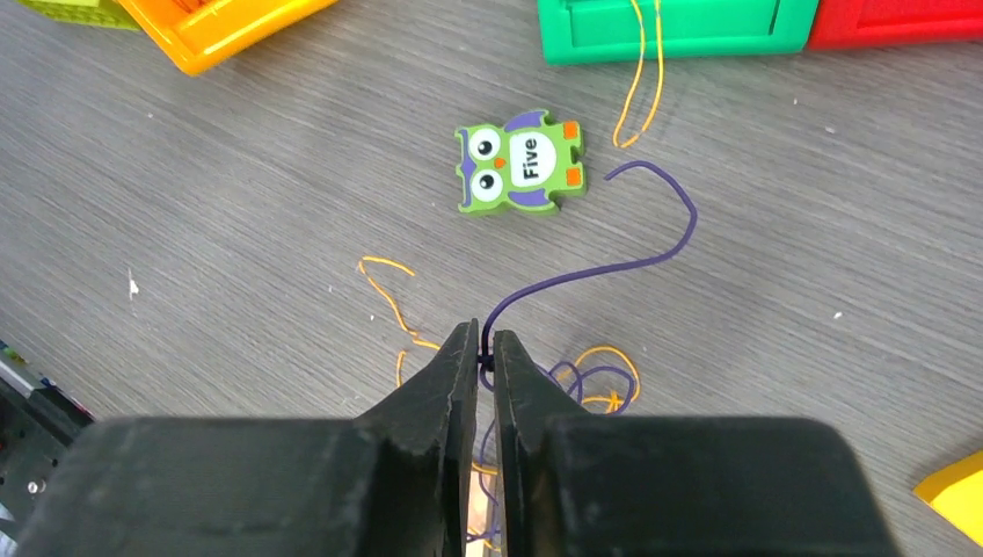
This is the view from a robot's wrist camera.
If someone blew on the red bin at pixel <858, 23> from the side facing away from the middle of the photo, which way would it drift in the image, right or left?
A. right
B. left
B
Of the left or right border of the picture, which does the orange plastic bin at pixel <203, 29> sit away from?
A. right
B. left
A
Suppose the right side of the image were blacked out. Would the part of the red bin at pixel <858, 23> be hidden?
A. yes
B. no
A
